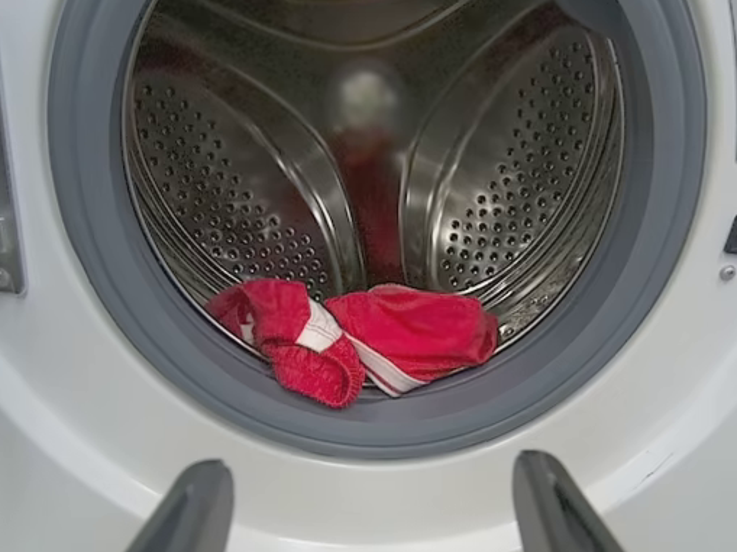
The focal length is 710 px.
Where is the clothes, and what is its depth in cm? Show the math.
Position in the image: (352, 335)
Opposite edges: (244, 341), (493, 350)
Apparent size = √((493 − 244)² + (350 − 341)²) = 249 px
Real size ≈ 16.4 cm
Depth = focal length × real size / apparent size = 710 × 16.4 / 249 = 46.8 cm
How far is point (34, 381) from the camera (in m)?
0.39
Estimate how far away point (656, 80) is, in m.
0.34
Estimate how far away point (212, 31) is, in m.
0.58
